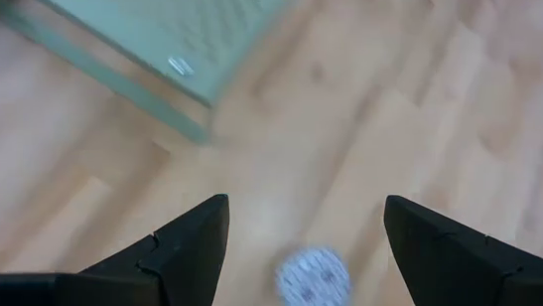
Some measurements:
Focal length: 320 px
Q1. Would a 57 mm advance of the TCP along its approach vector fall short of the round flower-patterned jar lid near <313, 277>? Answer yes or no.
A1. Yes

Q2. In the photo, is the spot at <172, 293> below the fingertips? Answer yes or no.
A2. Yes.

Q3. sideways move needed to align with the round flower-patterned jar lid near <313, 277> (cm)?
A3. Laterally, the round flower-patterned jar lid near <313, 277> lies away from the gripper tips by 1.7 cm to the right.

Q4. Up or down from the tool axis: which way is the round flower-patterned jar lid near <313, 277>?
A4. For pointing at the round flower-patterned jar lid near <313, 277>, the required vertical shift in the gripper's frame is down.

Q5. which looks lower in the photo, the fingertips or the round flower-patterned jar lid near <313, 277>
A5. The round flower-patterned jar lid near <313, 277> is lower in the photo.

